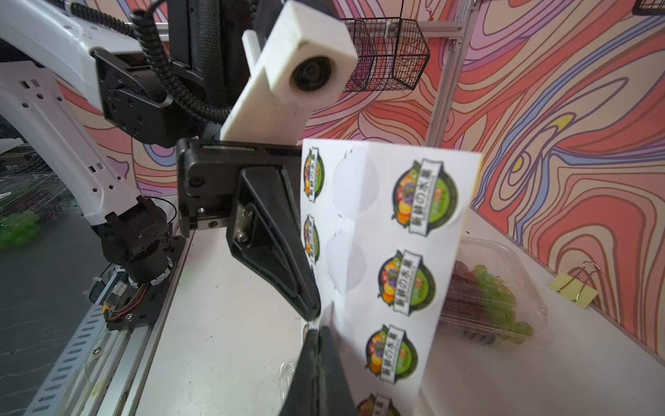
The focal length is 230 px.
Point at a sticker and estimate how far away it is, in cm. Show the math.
Position in the image: (426, 189)
Opposite edges: (401, 224), (446, 174)
Size in the image = √((446 − 401)² + (224 − 174)²) = 67 px
True size ≈ 2.0 cm
Depth = focal length × true size / size in the image = 230 × 2.0 / 67 = 6.9 cm
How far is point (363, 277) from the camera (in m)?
0.09
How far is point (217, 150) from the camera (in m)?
0.14
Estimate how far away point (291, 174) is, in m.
0.15
